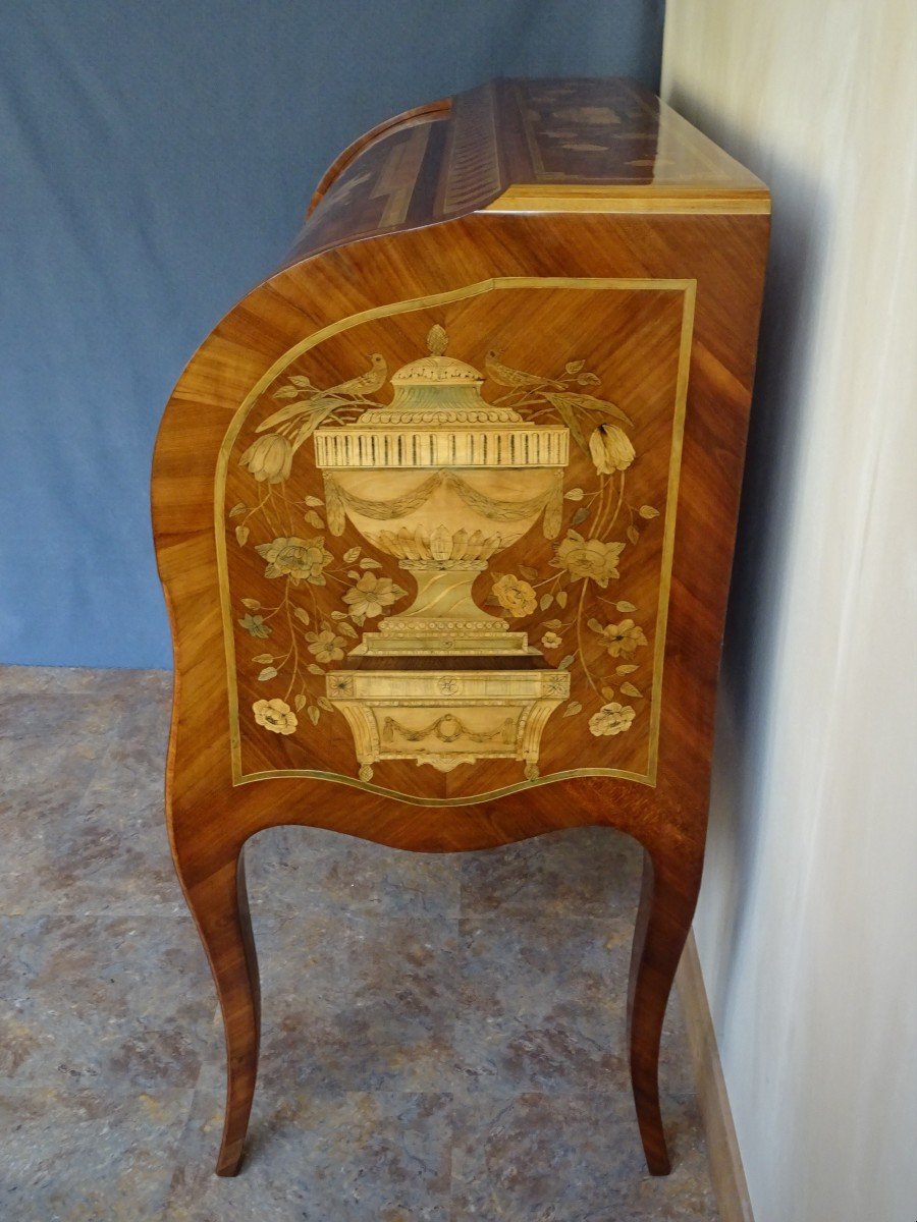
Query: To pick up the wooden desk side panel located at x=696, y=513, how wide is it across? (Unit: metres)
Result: 0.53 m
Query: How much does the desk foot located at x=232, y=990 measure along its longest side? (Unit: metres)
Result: 0.32 m
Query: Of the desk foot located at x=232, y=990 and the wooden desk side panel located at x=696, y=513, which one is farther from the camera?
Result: the desk foot
